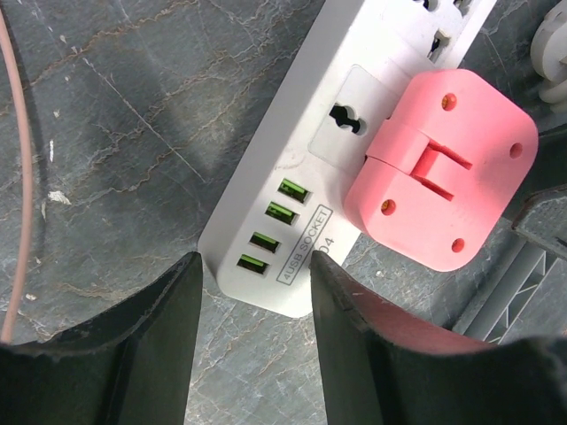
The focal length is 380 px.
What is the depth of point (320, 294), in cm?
12.2
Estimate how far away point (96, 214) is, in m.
0.15
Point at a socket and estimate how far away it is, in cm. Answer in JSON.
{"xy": [369, 42], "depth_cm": 13.0}
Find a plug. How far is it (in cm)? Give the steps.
Position in the image: (453, 150)
Edges: (392, 248), (492, 88)
Size in pixels = √((492 - 392)² + (248 - 88)²) = 189 px
True size ≈ 6.4 cm
Distance = focal length · true size / size in pixels = 380 · 6.4 / 189 = 12.9 cm
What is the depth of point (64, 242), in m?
0.15
